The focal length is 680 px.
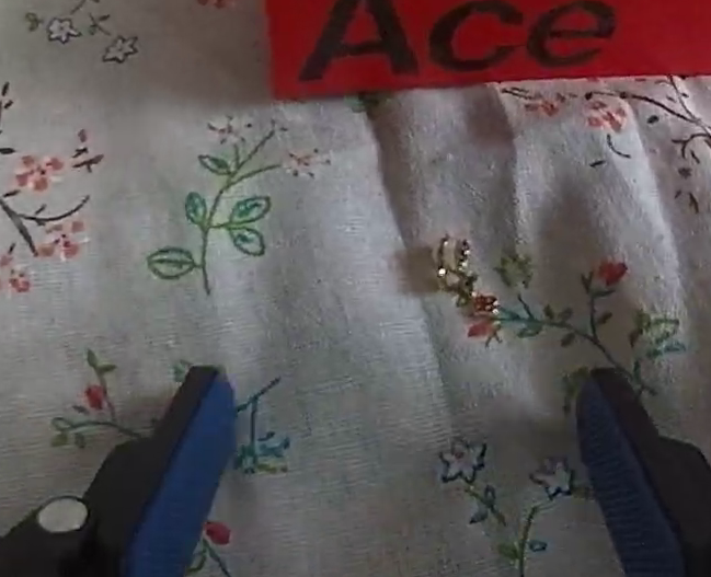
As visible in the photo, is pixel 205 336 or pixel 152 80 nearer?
pixel 205 336

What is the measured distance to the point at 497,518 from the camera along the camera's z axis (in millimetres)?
116

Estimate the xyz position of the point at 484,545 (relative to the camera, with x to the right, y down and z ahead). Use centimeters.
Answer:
(2.2, 4.7, 11.4)

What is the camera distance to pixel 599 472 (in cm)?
10.3

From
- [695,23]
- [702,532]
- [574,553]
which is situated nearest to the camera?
[702,532]

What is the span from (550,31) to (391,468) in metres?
0.099

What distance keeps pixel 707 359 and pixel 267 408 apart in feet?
0.281

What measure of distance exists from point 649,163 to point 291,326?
0.282ft

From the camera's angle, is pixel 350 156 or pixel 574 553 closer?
pixel 574 553

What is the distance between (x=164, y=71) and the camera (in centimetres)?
15.6

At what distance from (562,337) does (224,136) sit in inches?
3.39

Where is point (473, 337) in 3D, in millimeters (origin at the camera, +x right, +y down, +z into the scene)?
(23, 10, 132)

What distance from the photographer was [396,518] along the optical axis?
0.116 m

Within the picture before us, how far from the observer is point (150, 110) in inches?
5.94

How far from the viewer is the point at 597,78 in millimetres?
155

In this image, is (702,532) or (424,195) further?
(424,195)

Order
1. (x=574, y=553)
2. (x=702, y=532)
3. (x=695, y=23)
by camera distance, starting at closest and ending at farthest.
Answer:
(x=702, y=532)
(x=574, y=553)
(x=695, y=23)

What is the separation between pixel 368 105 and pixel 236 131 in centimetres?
3.2

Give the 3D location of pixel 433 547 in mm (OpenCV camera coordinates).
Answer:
(13, 46, 113)

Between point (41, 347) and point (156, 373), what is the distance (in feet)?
0.082

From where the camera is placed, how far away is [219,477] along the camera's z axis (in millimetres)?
109

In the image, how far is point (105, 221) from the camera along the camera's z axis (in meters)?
0.137

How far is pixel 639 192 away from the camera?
0.137 metres
